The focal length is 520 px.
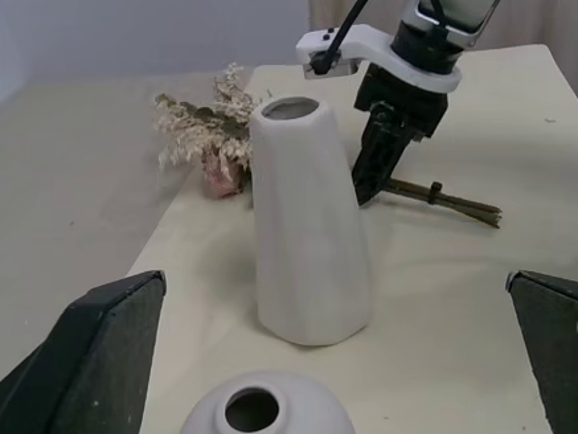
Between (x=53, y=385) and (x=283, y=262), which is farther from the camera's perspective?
(x=283, y=262)

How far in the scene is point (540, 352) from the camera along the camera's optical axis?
90mm

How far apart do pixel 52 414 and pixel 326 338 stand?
0.263 metres

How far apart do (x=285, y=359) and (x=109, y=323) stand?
0.828 ft

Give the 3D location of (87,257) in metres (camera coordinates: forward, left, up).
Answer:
(0.434, 0.169, -0.034)

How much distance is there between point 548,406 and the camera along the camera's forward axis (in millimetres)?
87

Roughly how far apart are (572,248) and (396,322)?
5.71 inches

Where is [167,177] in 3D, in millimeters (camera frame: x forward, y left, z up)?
(529, 122, 39)

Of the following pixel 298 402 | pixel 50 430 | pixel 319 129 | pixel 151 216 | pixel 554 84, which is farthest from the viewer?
pixel 554 84

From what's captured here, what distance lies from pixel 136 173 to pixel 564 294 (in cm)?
50.8

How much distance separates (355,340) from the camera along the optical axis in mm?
320

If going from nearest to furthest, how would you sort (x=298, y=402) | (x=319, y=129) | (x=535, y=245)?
(x=298, y=402)
(x=319, y=129)
(x=535, y=245)

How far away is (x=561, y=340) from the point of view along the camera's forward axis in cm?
8.3

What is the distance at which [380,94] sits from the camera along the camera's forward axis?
384mm

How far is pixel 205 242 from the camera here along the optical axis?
42.8 centimetres

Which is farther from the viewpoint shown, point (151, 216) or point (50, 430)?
point (151, 216)

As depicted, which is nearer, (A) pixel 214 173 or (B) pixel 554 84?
(A) pixel 214 173

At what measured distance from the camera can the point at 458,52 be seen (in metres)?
0.361

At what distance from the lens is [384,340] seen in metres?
0.318

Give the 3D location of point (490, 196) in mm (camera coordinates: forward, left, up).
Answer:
(428, -164, 16)

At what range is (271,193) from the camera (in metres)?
0.277

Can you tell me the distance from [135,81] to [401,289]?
0.597m

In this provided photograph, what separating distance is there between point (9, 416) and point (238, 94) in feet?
1.408
